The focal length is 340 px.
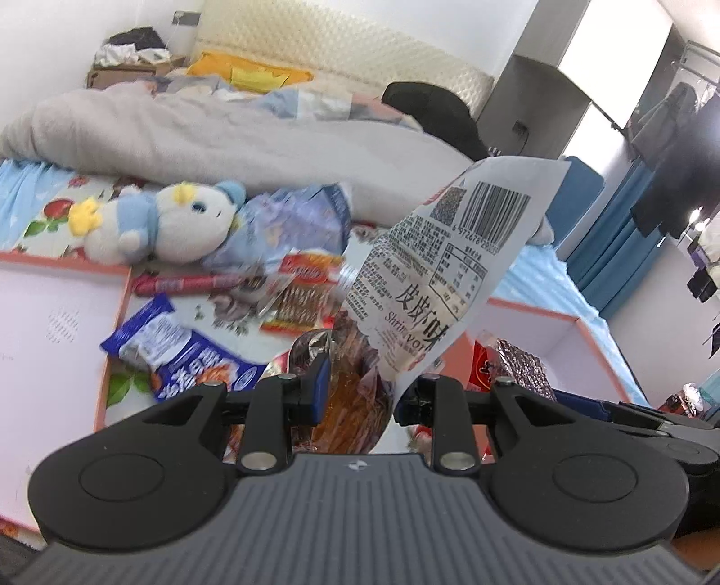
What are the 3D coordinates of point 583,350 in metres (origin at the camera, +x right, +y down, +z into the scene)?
(0.432, 0.132, 0.533)

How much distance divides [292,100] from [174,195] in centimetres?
71.4

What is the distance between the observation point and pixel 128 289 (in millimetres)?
371

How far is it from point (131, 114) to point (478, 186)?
30.62 inches

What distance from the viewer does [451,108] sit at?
3.893 ft

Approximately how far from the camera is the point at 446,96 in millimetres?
1207

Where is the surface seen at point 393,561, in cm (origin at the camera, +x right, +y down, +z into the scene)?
(0.5, 4.1, 3.6)

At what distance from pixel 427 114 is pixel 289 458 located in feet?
4.465

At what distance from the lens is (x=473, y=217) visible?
10.1cm

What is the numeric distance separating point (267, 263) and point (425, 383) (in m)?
0.445

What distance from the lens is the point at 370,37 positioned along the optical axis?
1.560 meters

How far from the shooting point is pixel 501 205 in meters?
0.092

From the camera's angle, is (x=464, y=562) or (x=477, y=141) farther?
(x=477, y=141)

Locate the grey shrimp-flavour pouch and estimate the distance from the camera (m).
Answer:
[455,266], 0.102 m

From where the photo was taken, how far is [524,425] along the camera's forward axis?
0.069 meters

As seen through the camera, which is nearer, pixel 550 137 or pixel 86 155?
pixel 86 155

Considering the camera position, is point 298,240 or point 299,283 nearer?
point 299,283

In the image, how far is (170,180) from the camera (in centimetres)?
55.9
